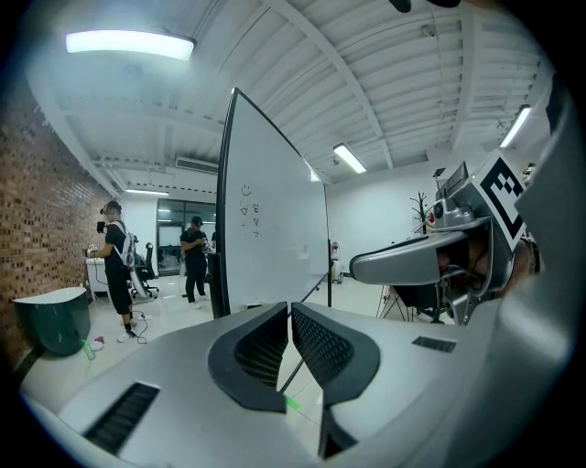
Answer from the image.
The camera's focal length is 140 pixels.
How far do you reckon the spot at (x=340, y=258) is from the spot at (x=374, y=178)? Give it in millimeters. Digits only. 2407
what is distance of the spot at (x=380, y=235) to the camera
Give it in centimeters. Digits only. 317
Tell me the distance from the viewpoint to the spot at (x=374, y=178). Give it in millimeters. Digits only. 3300
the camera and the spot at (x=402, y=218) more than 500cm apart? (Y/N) N.
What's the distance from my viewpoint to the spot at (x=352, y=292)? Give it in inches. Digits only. 100
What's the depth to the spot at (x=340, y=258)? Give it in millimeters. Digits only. 3728
